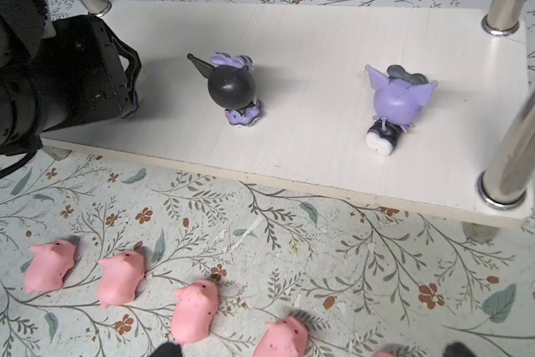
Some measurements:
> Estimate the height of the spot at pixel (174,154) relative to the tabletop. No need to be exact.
0.07 m.
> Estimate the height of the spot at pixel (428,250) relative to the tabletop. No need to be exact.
0.00 m.
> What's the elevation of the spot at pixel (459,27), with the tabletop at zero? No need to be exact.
0.06 m.
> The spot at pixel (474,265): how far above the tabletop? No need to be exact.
0.00 m.
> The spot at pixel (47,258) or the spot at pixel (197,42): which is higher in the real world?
The spot at pixel (197,42).
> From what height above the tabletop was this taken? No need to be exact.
0.29 m.
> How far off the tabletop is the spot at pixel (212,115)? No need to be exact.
0.06 m.
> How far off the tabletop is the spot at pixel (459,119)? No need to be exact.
0.07 m.
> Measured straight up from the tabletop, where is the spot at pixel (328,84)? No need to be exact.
0.06 m.
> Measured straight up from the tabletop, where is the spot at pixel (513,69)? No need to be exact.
0.06 m.
